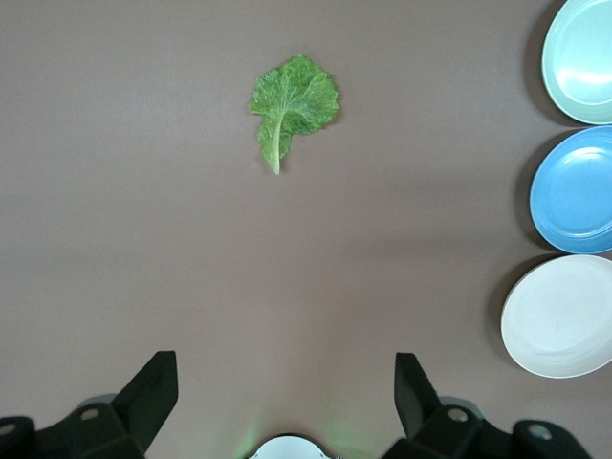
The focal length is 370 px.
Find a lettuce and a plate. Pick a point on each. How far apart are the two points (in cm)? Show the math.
Lettuce: at (294, 98), depth ≈ 54.5 cm
Plate: at (557, 310), depth ≈ 62.4 cm
Offset across the image ≈ 55.4 cm
Depth offset = 62.4 - 54.5 = 7.9 cm
Distance = √(offset across the image² + depth offset²) = √(55.4² + 7.9²) = 56.0 cm
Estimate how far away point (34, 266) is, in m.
0.633
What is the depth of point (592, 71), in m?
0.530
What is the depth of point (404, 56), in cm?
54.2
